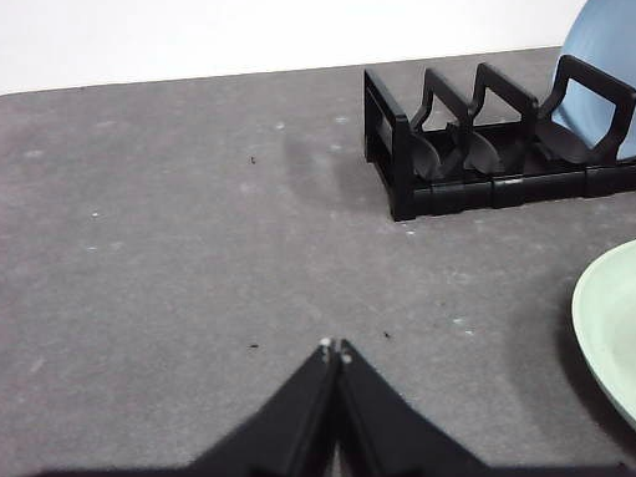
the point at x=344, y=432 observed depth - 10.8 centimetres
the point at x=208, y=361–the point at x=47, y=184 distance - 28.4 centimetres
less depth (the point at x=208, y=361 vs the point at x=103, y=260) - the point at x=208, y=361
